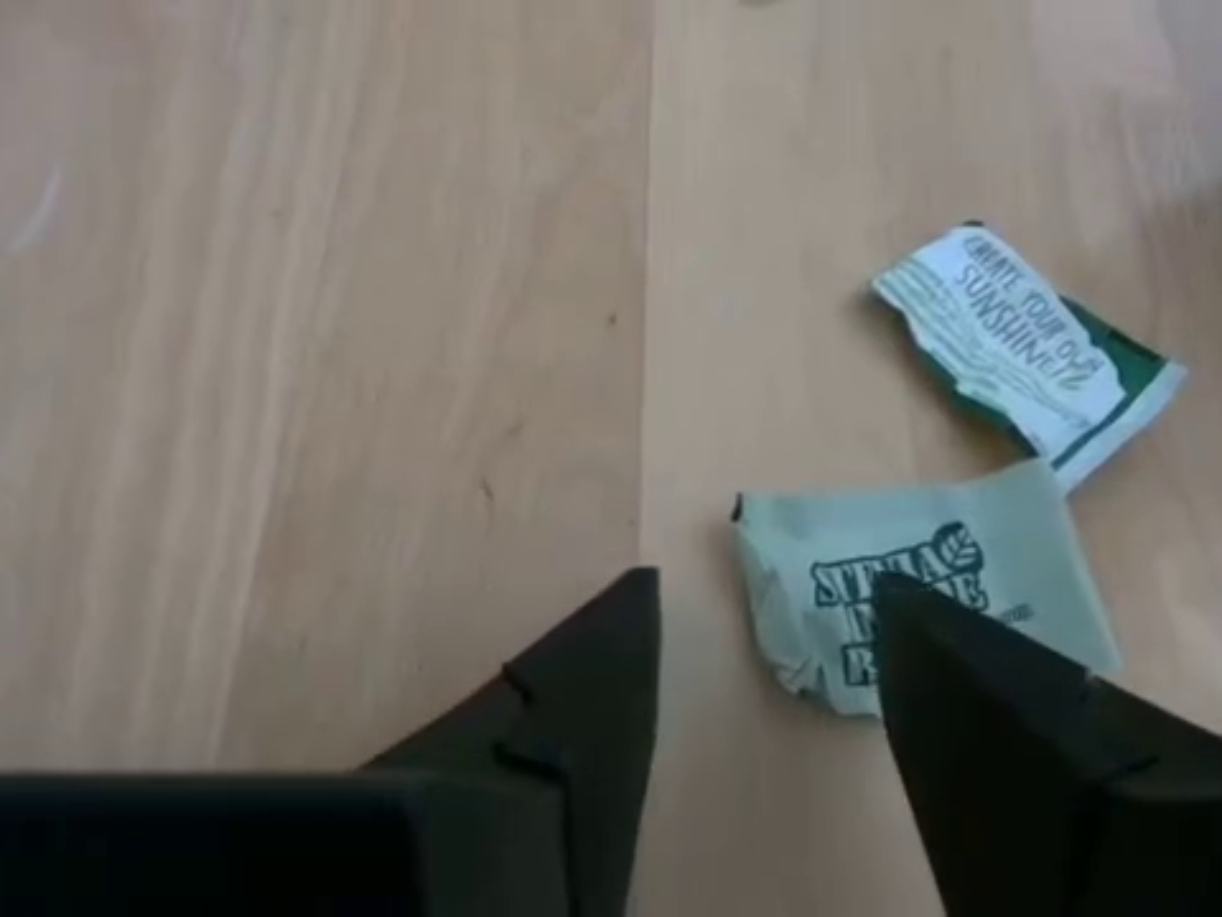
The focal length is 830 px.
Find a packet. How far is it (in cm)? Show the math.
Position in the image: (1042, 365)
Opposite edges: (915, 252), (1131, 434)
Apparent span = sqrt((1131 - 915)**2 + (434 - 252)**2) = 282 px
Real span ~ 4.8 cm
Distance from the camera = focal length * real span / apparent span = 830 * 4.8 / 282 = 14.1 cm
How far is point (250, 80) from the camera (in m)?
0.12
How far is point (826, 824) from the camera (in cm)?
10.9
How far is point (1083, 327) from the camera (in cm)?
14.5
